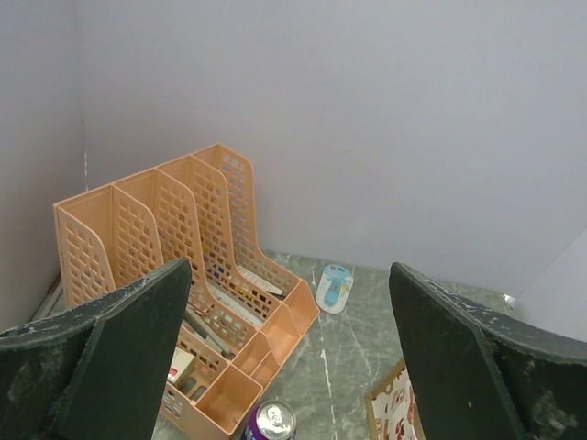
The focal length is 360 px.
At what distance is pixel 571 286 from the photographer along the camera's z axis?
0.91m

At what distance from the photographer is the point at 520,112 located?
72.0 centimetres

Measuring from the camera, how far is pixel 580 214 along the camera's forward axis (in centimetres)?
88.9

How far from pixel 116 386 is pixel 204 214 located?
0.60 metres

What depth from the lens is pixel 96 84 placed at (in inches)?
25.71

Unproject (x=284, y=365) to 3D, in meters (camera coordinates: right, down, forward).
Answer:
(-0.014, 0.266, 0.666)

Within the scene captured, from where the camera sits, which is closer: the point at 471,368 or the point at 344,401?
the point at 471,368

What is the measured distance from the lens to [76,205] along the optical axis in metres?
0.47

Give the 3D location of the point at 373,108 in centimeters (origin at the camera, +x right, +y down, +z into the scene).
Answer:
(16.0, -22.4, 70.5)

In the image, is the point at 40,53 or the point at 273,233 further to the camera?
the point at 273,233

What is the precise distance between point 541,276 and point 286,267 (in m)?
0.73

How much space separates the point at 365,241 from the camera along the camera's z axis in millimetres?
916

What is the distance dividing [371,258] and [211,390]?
56.4 centimetres

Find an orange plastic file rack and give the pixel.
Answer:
(166, 238)

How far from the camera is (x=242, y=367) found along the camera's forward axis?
624mm

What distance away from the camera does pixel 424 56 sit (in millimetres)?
648

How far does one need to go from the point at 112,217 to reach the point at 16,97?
0.20 m

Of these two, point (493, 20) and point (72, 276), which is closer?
point (72, 276)
